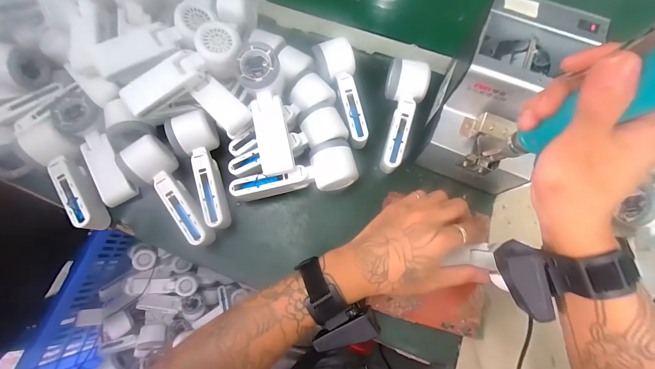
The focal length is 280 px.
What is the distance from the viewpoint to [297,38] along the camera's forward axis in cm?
46.1

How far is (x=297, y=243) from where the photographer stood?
376mm

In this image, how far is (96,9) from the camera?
38.2cm

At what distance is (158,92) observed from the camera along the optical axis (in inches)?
13.92

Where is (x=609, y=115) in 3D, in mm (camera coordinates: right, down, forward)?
(172, -42, 170)

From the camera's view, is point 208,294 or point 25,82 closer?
point 25,82

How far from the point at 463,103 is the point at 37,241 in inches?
33.20

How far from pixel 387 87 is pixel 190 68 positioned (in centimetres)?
27.4

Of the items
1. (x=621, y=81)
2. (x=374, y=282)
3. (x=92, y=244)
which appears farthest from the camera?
(x=92, y=244)

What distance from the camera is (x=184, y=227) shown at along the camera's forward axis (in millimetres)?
343

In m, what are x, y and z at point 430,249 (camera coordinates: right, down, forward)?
(0.096, 0.061, 0.262)

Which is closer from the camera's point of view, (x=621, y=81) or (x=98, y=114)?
(x=621, y=81)

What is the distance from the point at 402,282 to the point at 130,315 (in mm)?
755

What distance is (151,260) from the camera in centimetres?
74.8

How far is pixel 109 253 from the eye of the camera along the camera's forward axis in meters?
0.726

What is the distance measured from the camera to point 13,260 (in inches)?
21.36

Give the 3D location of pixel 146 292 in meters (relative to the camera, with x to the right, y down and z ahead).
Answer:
(-0.449, 0.267, 0.693)

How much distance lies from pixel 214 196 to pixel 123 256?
2.085ft

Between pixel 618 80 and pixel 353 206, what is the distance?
0.963 ft

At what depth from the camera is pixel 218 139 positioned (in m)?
0.398

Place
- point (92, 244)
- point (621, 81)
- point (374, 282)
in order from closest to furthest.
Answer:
1. point (621, 81)
2. point (374, 282)
3. point (92, 244)

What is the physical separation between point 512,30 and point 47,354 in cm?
102.6

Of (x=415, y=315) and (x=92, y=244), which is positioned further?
(x=92, y=244)
